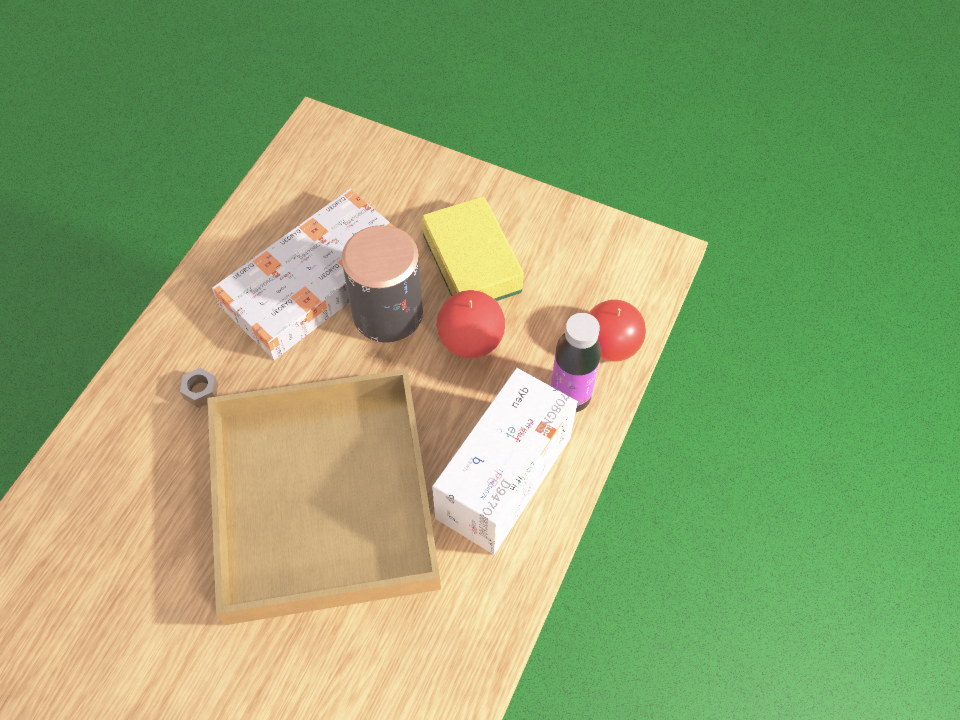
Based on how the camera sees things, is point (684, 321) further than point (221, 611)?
Yes

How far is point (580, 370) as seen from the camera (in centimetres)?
92.1

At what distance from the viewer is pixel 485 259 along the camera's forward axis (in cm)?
104.5

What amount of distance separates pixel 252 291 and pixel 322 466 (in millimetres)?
201

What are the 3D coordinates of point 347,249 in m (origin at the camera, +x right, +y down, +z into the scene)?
(-0.128, -0.106, 0.959)

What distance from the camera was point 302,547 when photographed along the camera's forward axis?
36.27 inches

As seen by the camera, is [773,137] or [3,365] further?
[773,137]

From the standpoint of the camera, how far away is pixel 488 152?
7.113 feet

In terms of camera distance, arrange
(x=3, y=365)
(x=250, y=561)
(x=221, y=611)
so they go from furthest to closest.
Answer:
(x=3, y=365), (x=250, y=561), (x=221, y=611)

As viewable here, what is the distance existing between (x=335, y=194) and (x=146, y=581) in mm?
472

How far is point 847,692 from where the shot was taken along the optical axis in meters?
1.606

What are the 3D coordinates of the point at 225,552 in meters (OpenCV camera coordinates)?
(-0.232, 0.176, 0.907)

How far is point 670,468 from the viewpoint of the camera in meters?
1.799

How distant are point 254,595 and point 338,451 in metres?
0.157

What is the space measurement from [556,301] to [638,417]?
834mm

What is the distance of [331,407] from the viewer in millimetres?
994

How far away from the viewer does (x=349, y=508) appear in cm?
94.1
